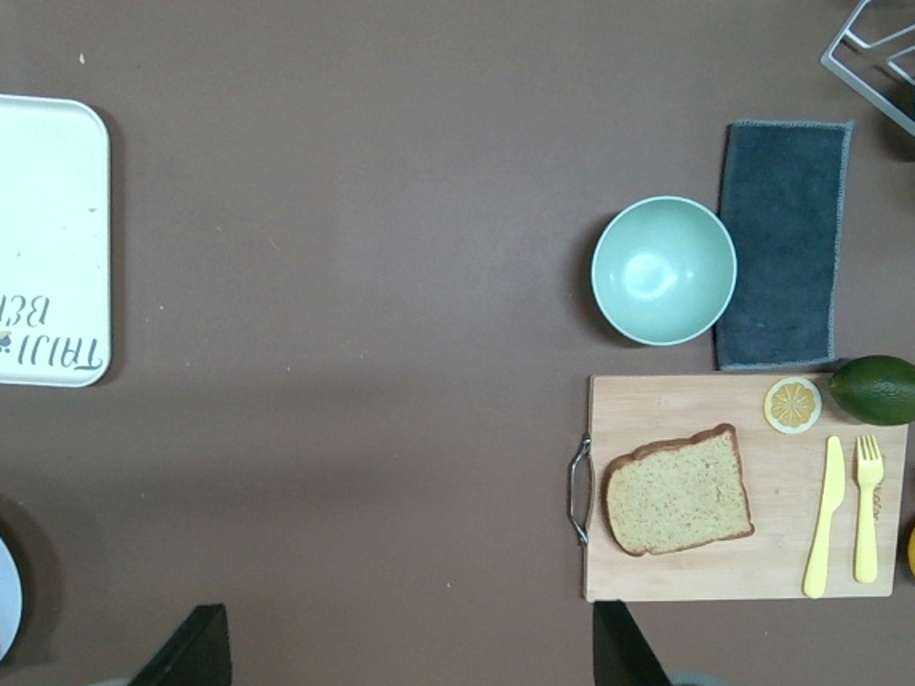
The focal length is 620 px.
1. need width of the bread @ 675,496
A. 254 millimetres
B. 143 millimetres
B
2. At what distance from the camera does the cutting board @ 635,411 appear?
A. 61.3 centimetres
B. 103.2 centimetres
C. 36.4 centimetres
A
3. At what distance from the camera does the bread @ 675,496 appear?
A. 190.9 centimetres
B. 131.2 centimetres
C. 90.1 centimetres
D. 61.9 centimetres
D
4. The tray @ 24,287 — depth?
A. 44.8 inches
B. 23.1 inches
B
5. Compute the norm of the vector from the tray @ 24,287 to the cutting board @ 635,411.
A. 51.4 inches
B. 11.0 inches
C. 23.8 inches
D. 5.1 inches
C
